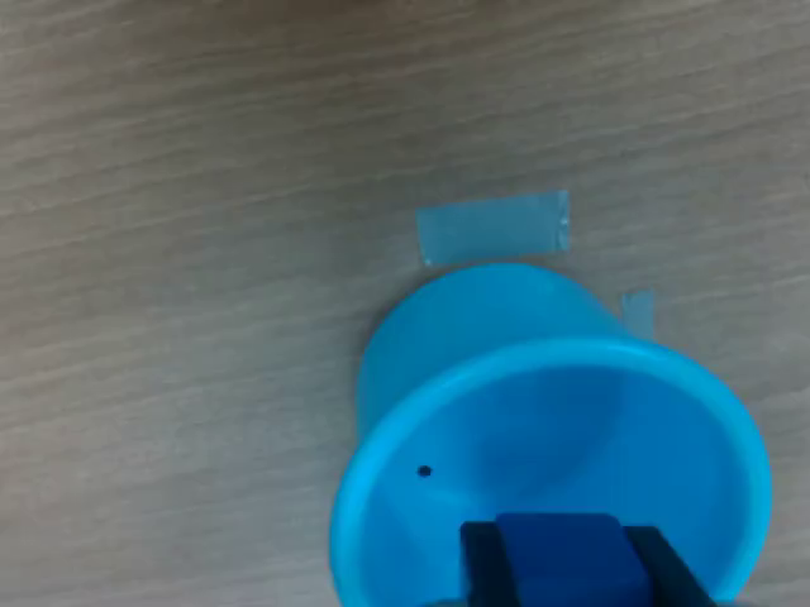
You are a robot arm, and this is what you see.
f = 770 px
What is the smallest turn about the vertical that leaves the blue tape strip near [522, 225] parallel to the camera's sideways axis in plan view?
5°

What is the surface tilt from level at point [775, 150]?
0°

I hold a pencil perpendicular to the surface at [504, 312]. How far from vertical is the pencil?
82°

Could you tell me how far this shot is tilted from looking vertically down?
23°

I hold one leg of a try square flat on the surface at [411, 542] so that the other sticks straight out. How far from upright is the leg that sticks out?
88°

